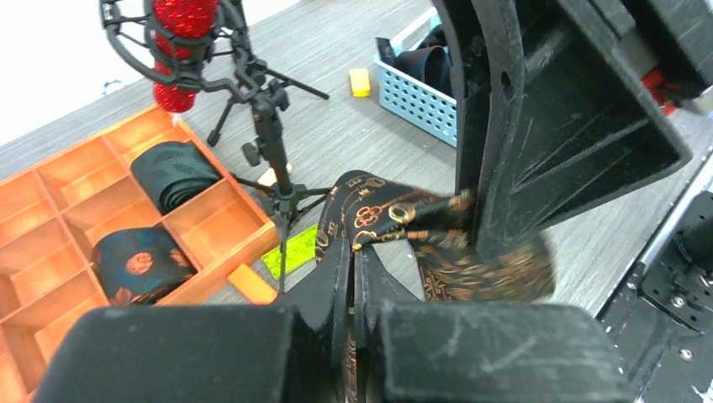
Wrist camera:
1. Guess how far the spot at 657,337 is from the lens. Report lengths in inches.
15.3
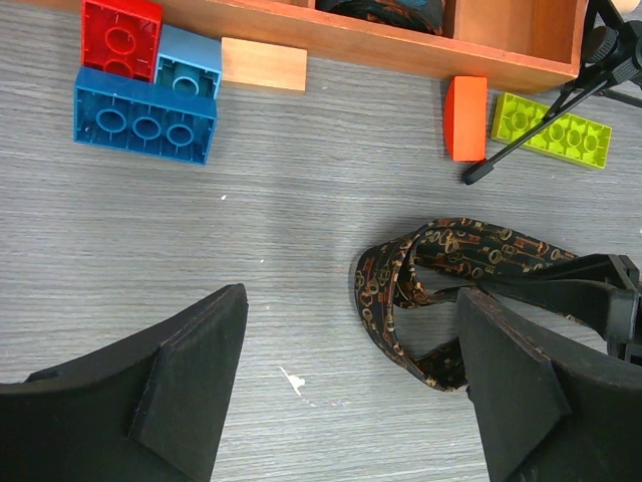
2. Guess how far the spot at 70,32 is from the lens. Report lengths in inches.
9.9
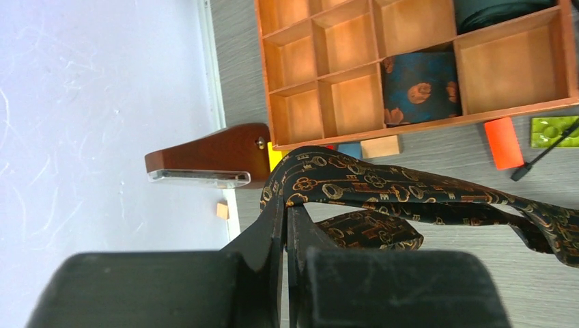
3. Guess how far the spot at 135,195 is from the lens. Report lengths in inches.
19.3
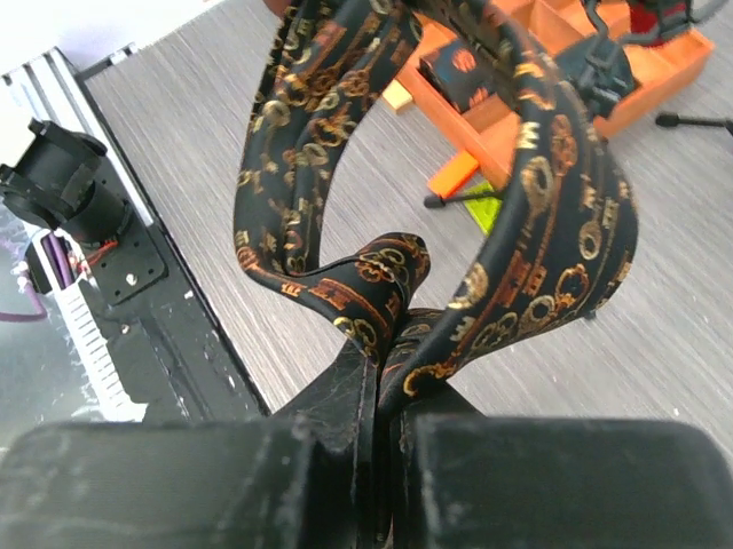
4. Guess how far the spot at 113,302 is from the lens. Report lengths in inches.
20.7
